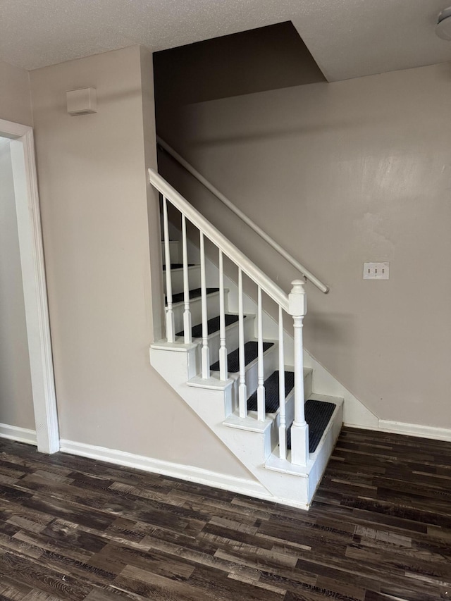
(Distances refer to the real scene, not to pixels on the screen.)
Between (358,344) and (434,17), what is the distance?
6.16ft

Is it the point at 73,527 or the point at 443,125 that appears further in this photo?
the point at 443,125

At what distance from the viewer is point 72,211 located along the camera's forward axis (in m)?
2.50

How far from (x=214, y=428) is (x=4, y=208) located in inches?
76.2

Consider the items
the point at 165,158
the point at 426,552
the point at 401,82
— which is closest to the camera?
the point at 426,552

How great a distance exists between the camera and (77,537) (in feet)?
6.33

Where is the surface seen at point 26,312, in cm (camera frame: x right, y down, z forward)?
(-126, 8, 266)

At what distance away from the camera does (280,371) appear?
6.82ft

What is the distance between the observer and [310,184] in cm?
290

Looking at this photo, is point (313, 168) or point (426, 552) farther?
point (313, 168)

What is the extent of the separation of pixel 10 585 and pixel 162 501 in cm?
74

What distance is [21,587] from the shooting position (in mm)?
1666

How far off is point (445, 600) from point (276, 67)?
3.07 metres

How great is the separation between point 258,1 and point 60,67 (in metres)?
1.24

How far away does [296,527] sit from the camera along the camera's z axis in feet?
6.37

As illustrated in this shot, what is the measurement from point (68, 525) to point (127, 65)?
92.4 inches

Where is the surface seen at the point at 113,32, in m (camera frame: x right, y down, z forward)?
(-0.55, -1.31, 2.06)

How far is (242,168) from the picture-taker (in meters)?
3.09

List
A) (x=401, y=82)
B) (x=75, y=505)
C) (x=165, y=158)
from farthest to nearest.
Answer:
(x=165, y=158), (x=401, y=82), (x=75, y=505)

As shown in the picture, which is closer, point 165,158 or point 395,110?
point 395,110

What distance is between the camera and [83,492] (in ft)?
7.49

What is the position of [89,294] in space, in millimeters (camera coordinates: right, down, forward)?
(-817, -38, 2533)

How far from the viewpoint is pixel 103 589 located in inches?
64.7
